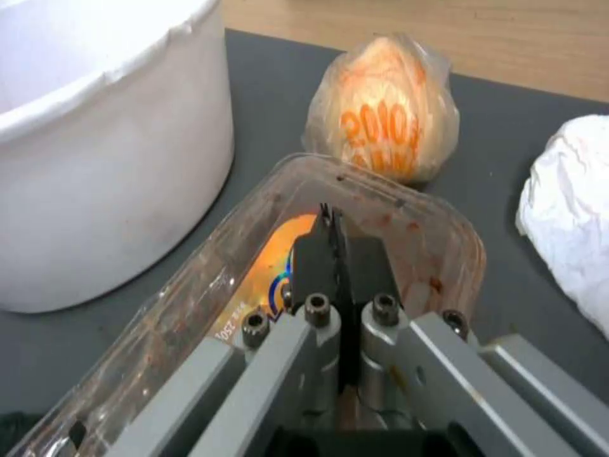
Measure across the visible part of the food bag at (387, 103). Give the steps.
True size ≈ 8.3 cm
Edges: (321, 81), (458, 127)
Size in the image = √((458 − 321)² + (127 − 81)²) = 145 px
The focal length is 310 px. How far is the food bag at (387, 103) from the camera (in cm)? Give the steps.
Depth = focal length × true size ÷ size in the image = 310 × 8.3 ÷ 145 = 17.7 cm
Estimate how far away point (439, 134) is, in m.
0.168
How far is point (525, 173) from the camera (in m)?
0.190
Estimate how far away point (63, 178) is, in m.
0.129
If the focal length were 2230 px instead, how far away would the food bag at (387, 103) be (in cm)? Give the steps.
Depth = focal length × true size ÷ size in the image = 2230 × 8.3 ÷ 145 = 127.6 cm
